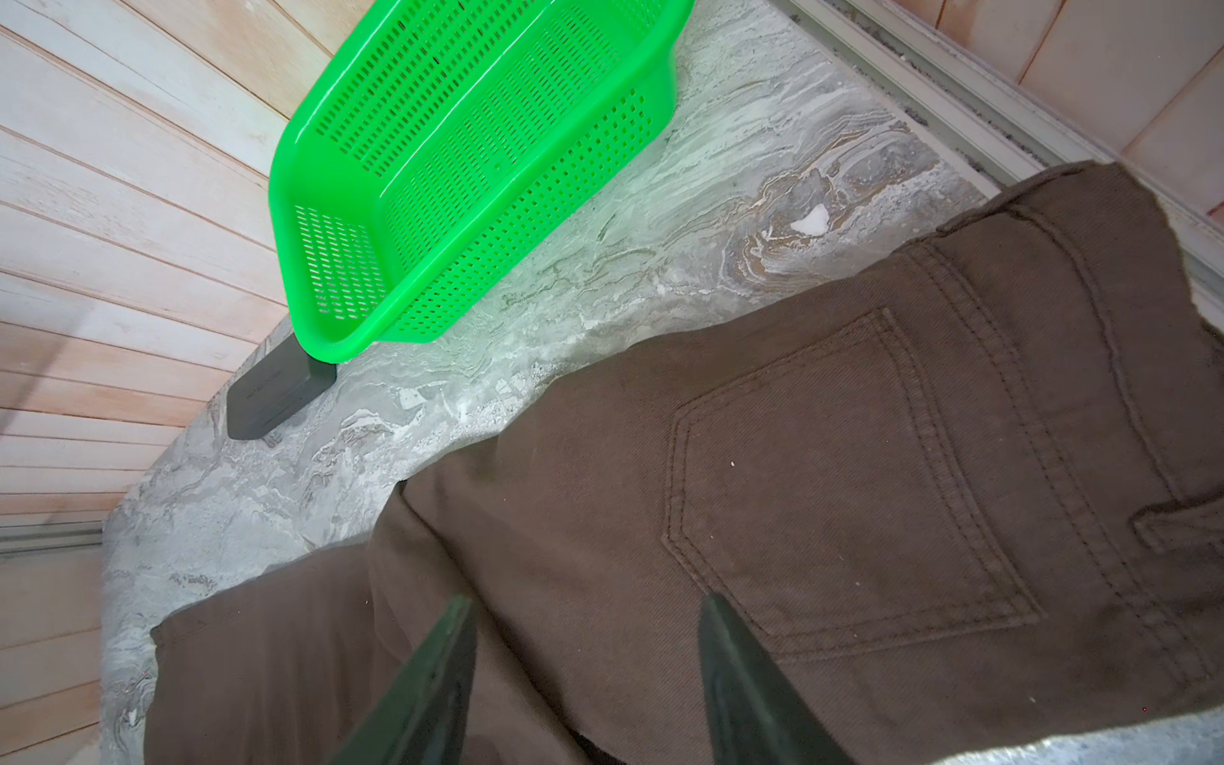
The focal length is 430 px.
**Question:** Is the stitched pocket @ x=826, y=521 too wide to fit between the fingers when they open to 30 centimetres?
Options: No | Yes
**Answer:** No

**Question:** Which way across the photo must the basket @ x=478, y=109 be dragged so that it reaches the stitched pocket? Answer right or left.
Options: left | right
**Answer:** right

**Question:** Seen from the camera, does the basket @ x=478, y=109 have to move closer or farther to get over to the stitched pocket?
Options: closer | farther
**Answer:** closer

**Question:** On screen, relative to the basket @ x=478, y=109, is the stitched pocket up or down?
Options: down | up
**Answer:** down

